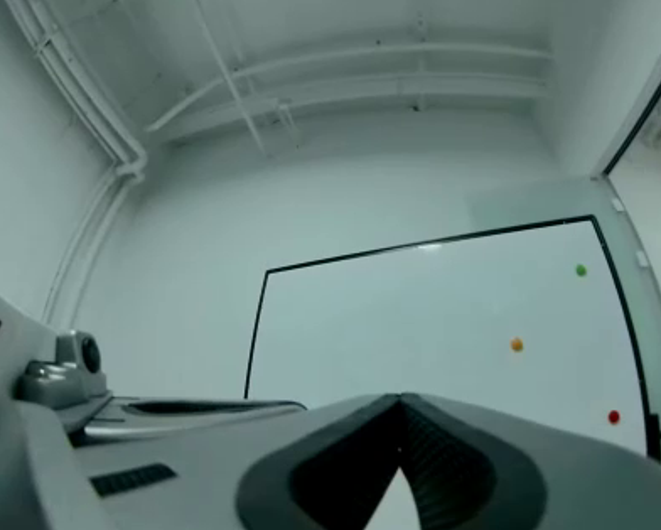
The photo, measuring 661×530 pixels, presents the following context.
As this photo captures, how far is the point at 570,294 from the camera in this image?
0.45m

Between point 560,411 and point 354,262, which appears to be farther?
point 354,262

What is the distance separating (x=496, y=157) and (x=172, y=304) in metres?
2.62

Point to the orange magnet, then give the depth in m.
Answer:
(518, 345), 0.488 m

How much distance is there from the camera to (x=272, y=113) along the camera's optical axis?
92.05 inches

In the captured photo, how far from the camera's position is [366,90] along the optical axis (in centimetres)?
175.3

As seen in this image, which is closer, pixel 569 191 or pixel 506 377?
pixel 506 377

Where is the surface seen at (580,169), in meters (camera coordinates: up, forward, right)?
(0.664, 1.103, 1.624)

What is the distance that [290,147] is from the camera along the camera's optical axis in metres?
2.16

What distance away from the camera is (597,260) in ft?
1.43

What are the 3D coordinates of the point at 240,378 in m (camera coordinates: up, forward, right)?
(-0.613, 1.367, -0.514)

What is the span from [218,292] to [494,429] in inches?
71.63

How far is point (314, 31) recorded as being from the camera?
164.9 centimetres

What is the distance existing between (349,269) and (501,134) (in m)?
1.90

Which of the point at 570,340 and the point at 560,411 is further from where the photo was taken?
the point at 570,340

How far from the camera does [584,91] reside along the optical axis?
3.004 ft

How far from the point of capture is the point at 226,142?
251.8cm

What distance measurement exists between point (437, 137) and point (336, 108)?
1.01 meters
